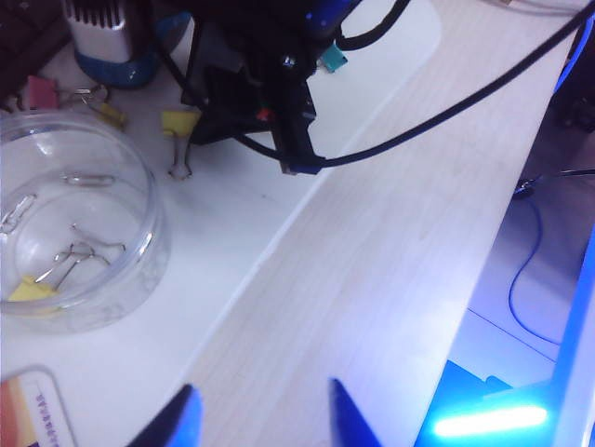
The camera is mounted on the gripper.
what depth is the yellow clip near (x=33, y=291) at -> 22.7 centimetres.
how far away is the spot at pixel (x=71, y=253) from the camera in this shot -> 24.7 centimetres.
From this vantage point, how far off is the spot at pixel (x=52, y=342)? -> 23.0 centimetres.
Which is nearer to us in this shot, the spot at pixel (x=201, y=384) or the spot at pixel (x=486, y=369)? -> The spot at pixel (x=201, y=384).
